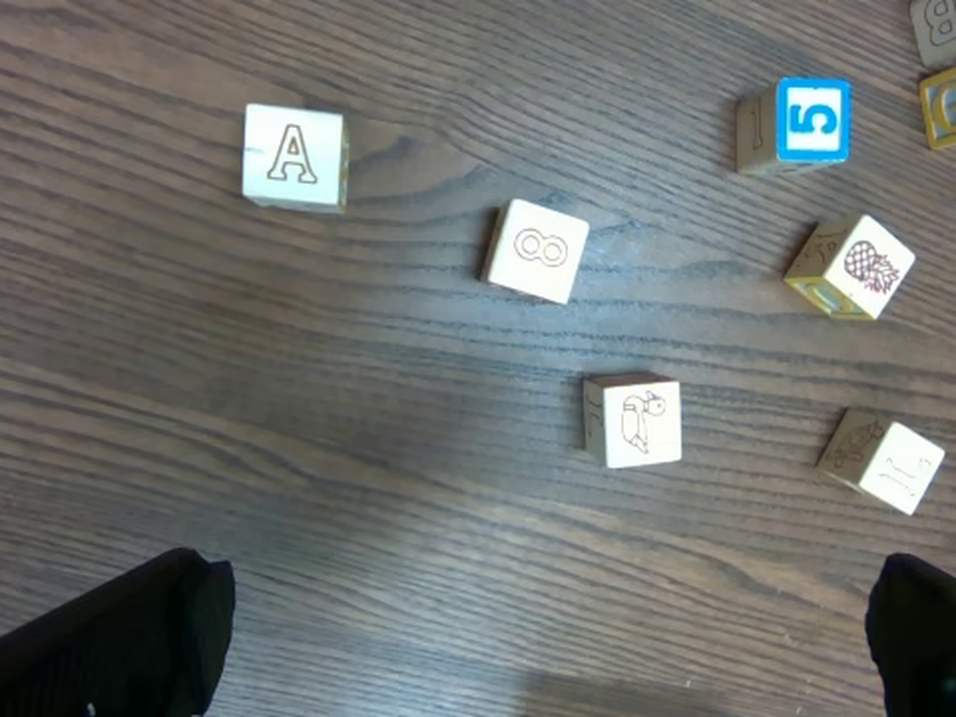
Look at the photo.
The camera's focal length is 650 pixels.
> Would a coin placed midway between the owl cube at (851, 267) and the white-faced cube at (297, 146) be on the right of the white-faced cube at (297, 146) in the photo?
yes
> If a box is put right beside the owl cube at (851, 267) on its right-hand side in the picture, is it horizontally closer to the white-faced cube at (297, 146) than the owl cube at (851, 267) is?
no
